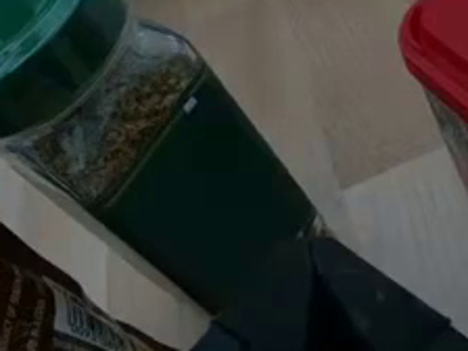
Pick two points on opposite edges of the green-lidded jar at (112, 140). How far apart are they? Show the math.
True size: about 4.1 cm
Endpoints: (66, 191), (196, 52)
Apparent size = sqrt((196 - 66)^2 + (191 - 52)^2) = 190 px
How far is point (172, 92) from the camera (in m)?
0.145
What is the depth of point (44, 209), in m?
0.271
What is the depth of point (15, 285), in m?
0.143
